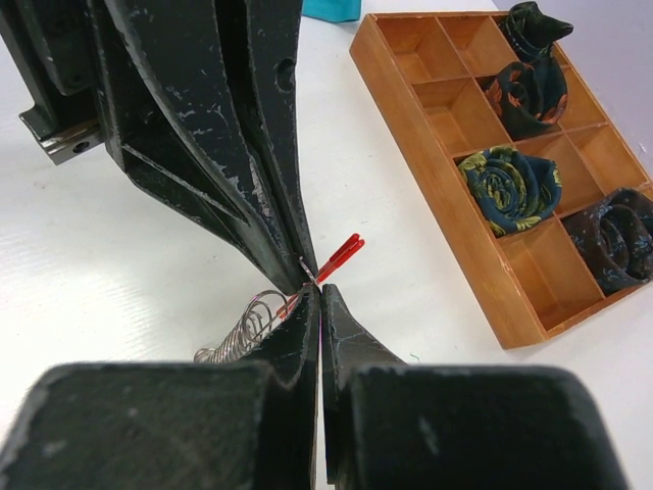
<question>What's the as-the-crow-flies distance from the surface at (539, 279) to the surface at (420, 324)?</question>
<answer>approx. 14.8 centimetres</answer>
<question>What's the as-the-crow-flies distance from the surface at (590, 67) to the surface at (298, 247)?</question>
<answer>approx. 56.6 centimetres</answer>
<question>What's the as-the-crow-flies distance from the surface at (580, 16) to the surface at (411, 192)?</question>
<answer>approx. 36.5 centimetres</answer>
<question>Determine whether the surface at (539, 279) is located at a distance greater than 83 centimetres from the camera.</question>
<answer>nope</answer>
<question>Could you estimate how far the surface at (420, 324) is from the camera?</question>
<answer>approx. 33.4 centimetres</answer>
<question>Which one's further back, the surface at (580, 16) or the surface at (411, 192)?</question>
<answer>the surface at (580, 16)</answer>
